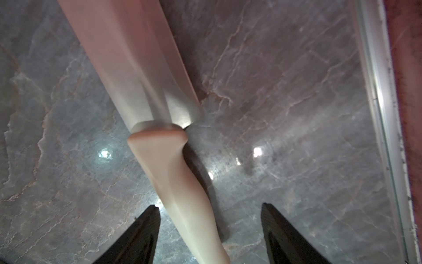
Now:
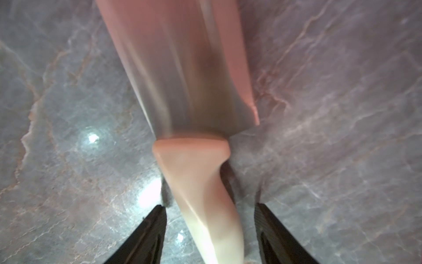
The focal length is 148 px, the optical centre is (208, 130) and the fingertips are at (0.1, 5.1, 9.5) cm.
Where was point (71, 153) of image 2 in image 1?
[73, 152]
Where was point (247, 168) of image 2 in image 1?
[210, 155]
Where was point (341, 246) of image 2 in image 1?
[313, 225]
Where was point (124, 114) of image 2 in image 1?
[109, 118]
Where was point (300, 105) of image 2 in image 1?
[239, 99]
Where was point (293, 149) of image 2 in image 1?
[243, 135]
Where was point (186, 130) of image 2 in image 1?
[151, 125]
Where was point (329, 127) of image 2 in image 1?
[269, 115]
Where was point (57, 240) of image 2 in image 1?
[67, 230]
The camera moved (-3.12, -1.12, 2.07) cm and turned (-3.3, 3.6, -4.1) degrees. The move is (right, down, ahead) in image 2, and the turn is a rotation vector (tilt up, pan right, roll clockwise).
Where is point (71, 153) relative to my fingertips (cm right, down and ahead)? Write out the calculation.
Match in image 1: (73, 152)
Lens distortion: small
With the camera's turn undone = (73, 152) rotated by (3.3, -3.6, 4.1) degrees = (55, 134)
Shift in y = 134 - 153 = -19 px
Pixels from centre = 134 - 130 = 4 px
Depth = (focal length * move down - pixels from centre * move ahead) / shift = (148 * (-1.12) - 4 * 2.07) / (-19) = (-165.76 - 8.28) / (-19) = -174.04 / (-19) = 9.2 cm
Right of the camera = (x - centre x) * depth / focal length = (71 - 208) * 9.2 / 148 = -8.5 cm
Down from the camera = (y - centre y) * depth / focal length = (153 - 130) * 9.2 / 148 = 1.4 cm
From the fingertips = (right, down, depth) - fingertips = (-8.5, 1.4, 9.2) - (0.1, 5.1, 9.5) = (-8.6, -3.7, -0.3) cm
Between the fingers? no
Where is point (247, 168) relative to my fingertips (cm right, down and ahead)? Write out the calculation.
Match in image 1: (210, 155)
Lens distortion: small
With the camera's turn undone = (210, 155) rotated by (3.3, -3.6, 4.1) degrees = (199, 146)
Shift in x = 199 - 247 = -48 px
Pixels from centre = 199 - 208 = -9 px
Depth = (focal length * move right - pixels from centre * move ahead) / shift = (148 * (-3.12) - (-9) * 2.07) / (-48) = (-461.76 - (-18.63)) / (-48) = -443.13 / (-48) = 9.2 cm
Right of the camera: about 2.4 cm
Down from the camera: about 2.2 cm
From the fingertips = (right, down, depth) - fingertips = (2.4, 2.2, 9.2) - (0.1, 5.1, 9.5) = (2.3, -2.9, -0.3) cm
Between the fingers? no
